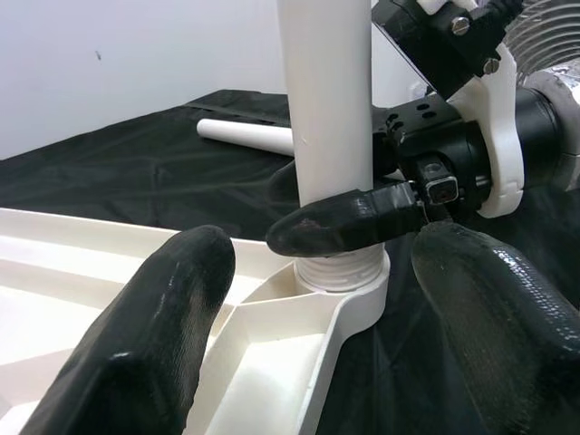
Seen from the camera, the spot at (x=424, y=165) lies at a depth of 16 centimeters.
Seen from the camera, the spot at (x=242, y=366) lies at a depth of 18 centimeters.
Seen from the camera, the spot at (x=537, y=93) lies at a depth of 16 centimeters.
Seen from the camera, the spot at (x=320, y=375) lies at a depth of 16 centimeters.
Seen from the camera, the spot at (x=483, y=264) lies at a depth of 7 centimeters.
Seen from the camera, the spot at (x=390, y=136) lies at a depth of 17 centimeters.
